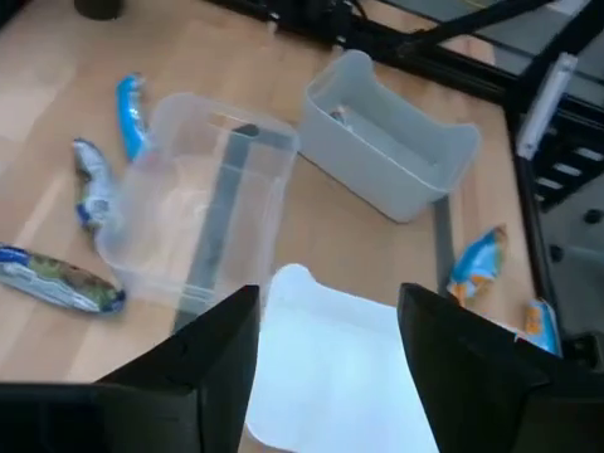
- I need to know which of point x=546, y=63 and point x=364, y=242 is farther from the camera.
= point x=546, y=63
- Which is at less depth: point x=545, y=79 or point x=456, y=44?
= point x=545, y=79
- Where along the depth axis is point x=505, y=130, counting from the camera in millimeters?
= 678
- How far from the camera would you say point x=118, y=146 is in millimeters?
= 441
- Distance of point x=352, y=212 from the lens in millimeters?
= 492
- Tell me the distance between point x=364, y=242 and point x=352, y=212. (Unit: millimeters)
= 41
